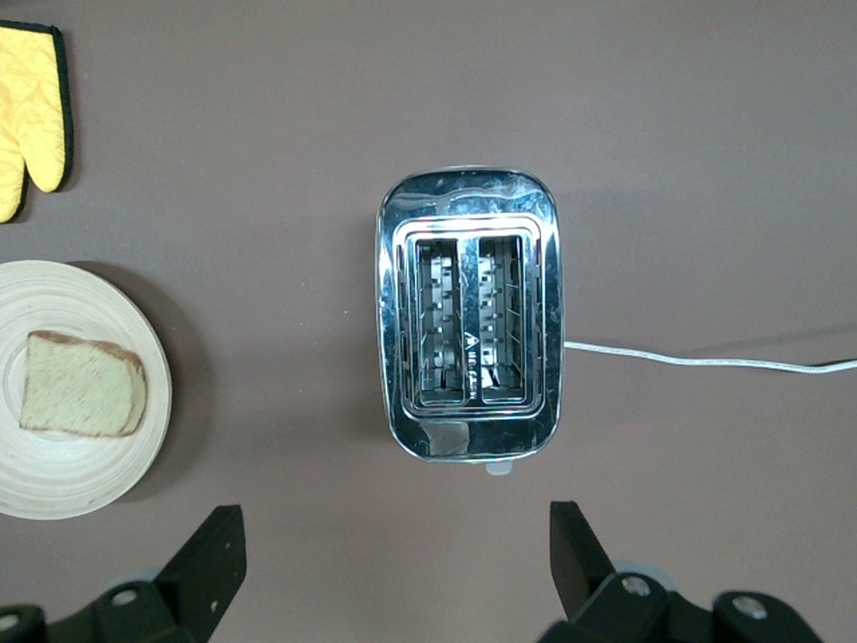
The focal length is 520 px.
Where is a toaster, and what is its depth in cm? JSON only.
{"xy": [468, 328], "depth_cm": 43.5}
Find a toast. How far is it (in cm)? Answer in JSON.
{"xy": [85, 385], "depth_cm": 62.0}
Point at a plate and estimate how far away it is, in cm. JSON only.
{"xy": [54, 476], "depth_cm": 62.6}
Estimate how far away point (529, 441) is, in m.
0.442
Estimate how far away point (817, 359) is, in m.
0.607
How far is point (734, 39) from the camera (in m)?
0.573
